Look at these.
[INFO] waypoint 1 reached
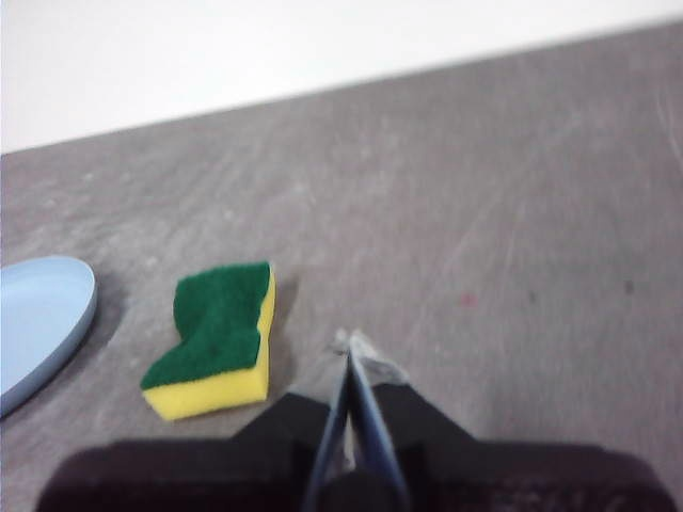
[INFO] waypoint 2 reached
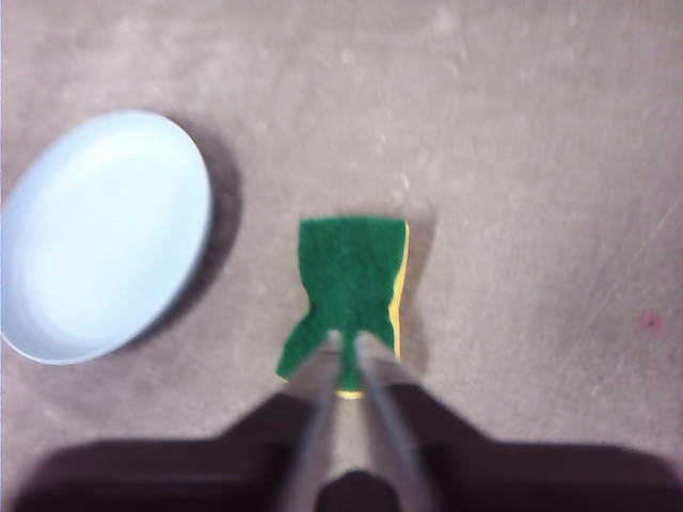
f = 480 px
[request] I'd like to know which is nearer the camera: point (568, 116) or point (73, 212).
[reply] point (568, 116)
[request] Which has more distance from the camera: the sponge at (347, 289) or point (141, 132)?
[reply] point (141, 132)
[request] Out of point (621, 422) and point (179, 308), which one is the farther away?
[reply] point (179, 308)
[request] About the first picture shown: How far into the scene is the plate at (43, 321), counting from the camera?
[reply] roughly 390 mm
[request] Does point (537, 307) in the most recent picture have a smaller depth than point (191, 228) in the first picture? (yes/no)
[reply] yes
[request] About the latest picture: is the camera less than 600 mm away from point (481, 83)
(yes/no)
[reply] yes
